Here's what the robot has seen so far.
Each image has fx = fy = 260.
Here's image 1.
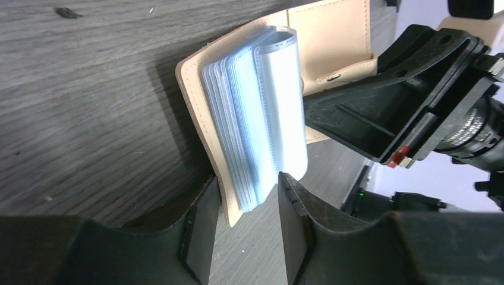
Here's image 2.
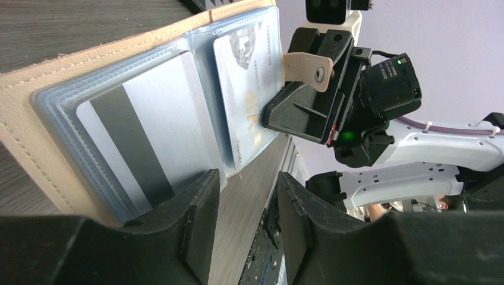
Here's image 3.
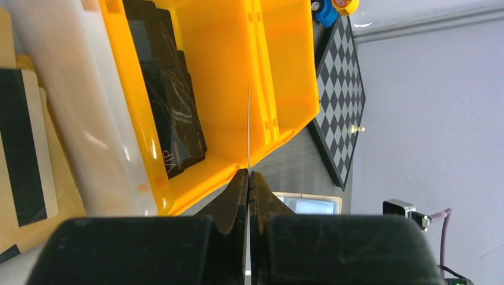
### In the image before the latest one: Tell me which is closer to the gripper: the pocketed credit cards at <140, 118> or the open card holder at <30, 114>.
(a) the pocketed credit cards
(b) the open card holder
a

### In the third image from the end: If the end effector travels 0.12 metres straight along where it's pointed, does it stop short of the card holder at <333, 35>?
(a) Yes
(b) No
b

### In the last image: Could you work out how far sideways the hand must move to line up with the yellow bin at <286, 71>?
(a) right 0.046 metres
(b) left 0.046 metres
a

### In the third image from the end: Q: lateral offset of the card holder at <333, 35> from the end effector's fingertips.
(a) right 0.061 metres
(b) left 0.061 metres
a

